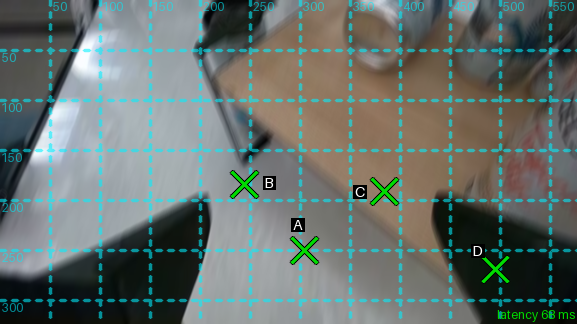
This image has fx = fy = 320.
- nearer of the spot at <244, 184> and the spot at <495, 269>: The spot at <495, 269>
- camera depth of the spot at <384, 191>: 20.6 centimeters
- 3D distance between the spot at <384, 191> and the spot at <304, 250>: 16.1 centimeters
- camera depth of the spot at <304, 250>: 34.0 centimeters
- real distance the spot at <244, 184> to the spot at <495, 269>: 31.9 centimeters
